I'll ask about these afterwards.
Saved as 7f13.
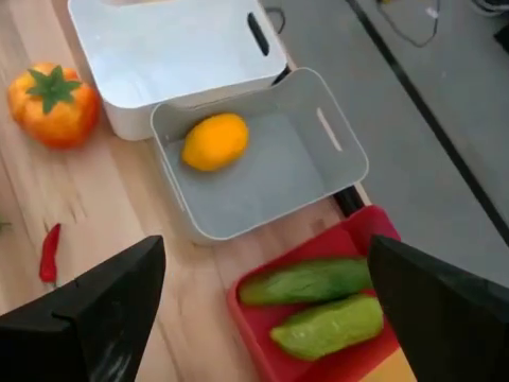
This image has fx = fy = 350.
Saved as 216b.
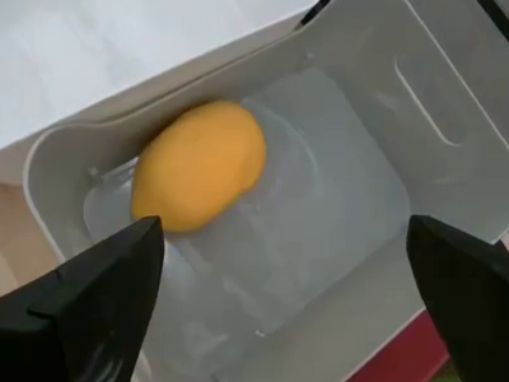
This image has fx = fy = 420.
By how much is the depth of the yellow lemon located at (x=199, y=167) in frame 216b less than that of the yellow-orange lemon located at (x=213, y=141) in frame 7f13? 15.8 cm
